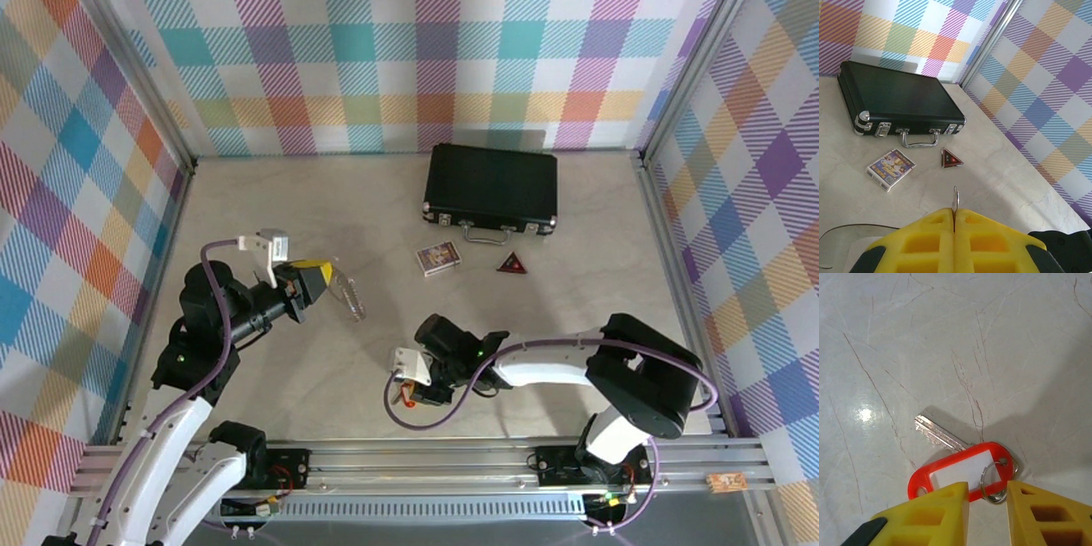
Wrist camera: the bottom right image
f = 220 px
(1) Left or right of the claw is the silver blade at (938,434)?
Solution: Left.
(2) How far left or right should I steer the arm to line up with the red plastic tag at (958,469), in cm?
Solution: 1.3cm left.
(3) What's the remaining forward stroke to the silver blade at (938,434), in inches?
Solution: ~0.8in.
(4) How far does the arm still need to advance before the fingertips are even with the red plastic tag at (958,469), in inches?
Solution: ~0.4in.
